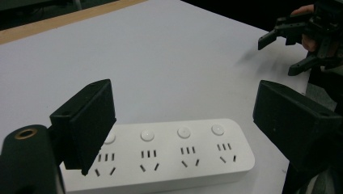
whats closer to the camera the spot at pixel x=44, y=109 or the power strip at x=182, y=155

the power strip at x=182, y=155

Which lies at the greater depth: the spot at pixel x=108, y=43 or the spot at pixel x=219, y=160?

the spot at pixel x=108, y=43

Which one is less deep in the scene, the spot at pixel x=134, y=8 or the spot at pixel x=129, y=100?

the spot at pixel x=129, y=100

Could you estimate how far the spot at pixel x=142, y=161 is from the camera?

6.9 in

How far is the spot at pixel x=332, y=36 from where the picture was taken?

11.2 in

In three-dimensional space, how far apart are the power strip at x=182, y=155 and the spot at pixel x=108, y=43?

11.8 in

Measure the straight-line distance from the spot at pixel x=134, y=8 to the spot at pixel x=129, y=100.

14.7 in

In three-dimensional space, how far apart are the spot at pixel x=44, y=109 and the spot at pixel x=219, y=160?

9.5 in

